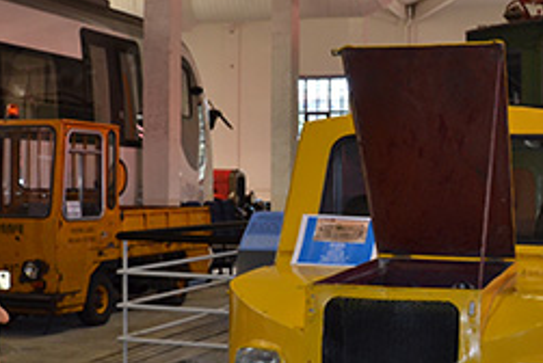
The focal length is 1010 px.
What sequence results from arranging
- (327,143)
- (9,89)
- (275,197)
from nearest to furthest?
1. (327,143)
2. (9,89)
3. (275,197)

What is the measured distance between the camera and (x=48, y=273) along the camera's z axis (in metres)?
10.0

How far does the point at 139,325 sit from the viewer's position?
10818 mm

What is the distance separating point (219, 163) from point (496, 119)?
28.3 metres

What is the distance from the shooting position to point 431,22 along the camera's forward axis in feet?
103

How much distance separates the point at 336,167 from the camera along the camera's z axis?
5429 mm

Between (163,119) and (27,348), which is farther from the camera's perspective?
(163,119)

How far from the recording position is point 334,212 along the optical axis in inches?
213

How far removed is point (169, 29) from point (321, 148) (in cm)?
898

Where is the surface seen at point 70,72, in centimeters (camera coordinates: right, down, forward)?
(-279, -151, 1449)

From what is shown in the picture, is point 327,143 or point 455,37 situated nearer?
point 327,143

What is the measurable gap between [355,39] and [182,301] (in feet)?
64.1

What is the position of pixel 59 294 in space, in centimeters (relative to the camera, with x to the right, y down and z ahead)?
(-206, 111, 1001)

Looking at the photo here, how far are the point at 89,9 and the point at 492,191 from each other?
469 inches

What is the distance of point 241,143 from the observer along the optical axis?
32191 mm

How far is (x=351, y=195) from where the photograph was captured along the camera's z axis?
541cm

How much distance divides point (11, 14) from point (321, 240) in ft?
30.5

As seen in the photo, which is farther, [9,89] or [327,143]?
[9,89]

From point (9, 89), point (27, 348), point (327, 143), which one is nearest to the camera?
point (327, 143)

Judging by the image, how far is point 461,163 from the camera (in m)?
4.32

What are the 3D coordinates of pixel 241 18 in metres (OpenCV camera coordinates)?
(-0.65, -3.61, 22.85)

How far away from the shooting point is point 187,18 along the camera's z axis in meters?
23.5

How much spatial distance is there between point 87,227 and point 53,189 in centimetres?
62
